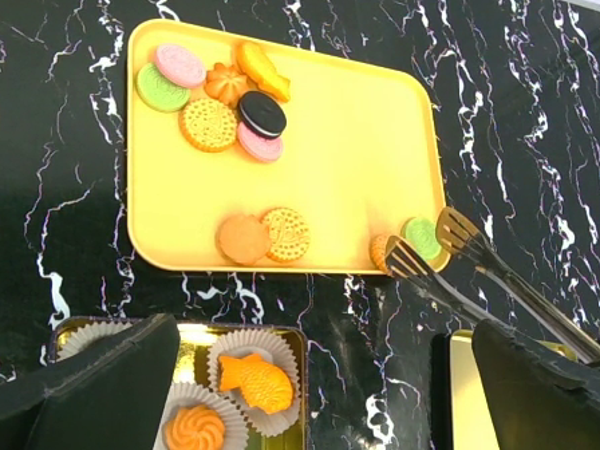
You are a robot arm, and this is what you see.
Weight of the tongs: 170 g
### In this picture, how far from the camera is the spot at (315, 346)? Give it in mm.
The spot at (315, 346) sits about 442 millimetres away.

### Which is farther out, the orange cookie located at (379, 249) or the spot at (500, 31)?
The more distant is the spot at (500, 31).

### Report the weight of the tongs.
170 g

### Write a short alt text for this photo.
Assorted toy-like cookies sit on a tray and in paper cups on a marbled surface, with tongs nearby.

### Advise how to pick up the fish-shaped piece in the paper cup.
Grip it gently by its sides.

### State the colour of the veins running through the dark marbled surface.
The veins are mostly white.

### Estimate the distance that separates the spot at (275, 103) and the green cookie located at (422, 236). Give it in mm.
Roughly 189 millimetres.

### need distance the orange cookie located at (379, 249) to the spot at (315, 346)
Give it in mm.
roughly 108 millimetres

